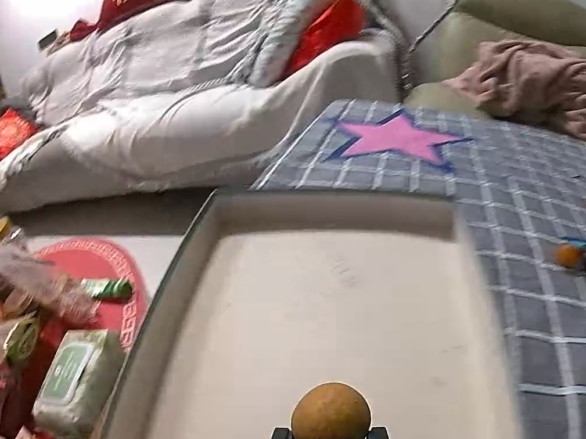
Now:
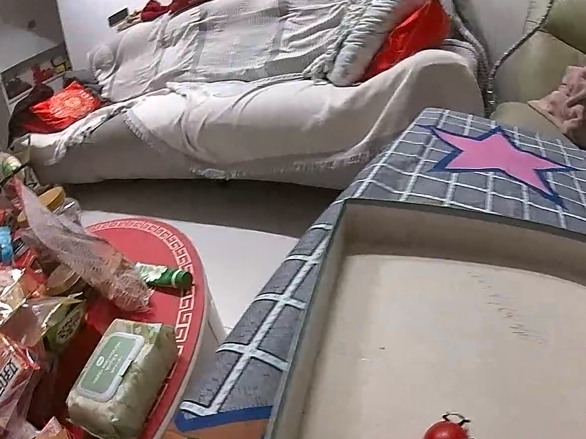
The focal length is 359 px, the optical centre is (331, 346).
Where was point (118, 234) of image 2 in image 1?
[62, 256]
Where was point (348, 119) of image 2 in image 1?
[268, 119]
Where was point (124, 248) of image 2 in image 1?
[69, 268]
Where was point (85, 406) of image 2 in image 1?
[49, 412]
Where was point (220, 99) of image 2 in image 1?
[148, 113]
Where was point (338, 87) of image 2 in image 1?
[258, 89]
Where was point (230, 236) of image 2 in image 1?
[169, 245]
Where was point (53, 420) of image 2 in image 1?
[23, 429]
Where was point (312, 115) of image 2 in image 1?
[235, 119]
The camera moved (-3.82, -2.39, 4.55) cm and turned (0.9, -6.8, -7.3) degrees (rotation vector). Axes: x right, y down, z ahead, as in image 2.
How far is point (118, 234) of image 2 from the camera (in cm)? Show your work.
In image 1: (62, 256)
Lens distortion: too large to triangulate
Depth ≈ 66.3 cm
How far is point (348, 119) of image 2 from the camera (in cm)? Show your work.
In image 1: (268, 119)
Lens distortion: too large to triangulate
Depth ≈ 84.3 cm
